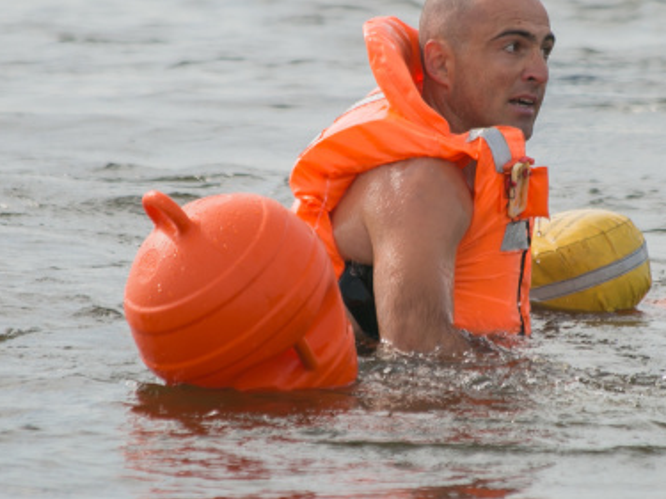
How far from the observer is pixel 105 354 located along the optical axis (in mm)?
12139

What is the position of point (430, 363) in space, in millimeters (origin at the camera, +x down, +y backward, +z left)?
(367, -11033, -315)

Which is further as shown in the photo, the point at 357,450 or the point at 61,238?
the point at 61,238

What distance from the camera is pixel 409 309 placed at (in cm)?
1088

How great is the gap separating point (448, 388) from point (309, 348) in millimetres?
570

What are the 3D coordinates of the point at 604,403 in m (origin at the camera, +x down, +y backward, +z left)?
(0.49, -10.87, -0.87)

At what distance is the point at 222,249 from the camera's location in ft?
32.7

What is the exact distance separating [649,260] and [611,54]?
12.4 m

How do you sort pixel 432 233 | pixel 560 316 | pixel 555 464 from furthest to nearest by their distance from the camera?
1. pixel 560 316
2. pixel 432 233
3. pixel 555 464

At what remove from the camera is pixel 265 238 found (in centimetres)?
1002

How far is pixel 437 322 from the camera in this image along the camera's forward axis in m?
10.9

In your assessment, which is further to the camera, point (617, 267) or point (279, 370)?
point (617, 267)

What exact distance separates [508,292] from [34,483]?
331 centimetres

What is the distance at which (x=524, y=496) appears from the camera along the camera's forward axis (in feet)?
28.7

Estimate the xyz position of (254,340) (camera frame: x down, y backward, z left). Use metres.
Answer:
(0.27, -10.21, 0.23)

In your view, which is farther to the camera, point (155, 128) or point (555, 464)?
point (155, 128)

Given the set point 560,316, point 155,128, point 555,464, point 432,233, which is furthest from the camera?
point 155,128

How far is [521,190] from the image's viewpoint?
37.0 feet

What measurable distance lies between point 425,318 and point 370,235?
22.1 inches

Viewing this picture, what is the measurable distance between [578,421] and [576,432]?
27cm

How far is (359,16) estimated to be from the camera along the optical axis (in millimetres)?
30815

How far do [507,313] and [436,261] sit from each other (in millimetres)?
914

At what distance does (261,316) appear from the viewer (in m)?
10.1
